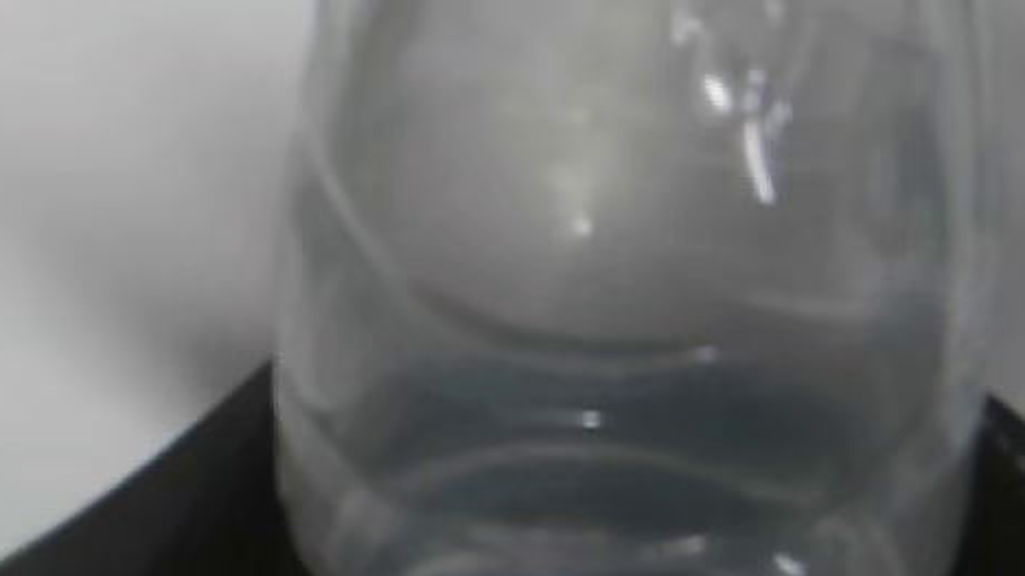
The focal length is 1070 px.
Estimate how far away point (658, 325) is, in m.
0.13
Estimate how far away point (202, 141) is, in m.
0.12
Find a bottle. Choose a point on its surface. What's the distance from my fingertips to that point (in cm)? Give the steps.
Where the fingertips would meet: pixel (602, 418), depth ≈ 12.0 cm
Bottle: pixel (717, 338), depth ≈ 12.9 cm
Ahead = object depth - fingertip depth = 12.9 - 12.0 = 0.9 cm
Right of the fingertips ≈ 1.4 cm
Down from the fingertips ≈ -0.7 cm
Total distance = √(ahead² + right² + down²) = √(0.9² + 1.4² + (-0.7)²) = 1.8 cm
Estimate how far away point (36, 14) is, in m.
0.12
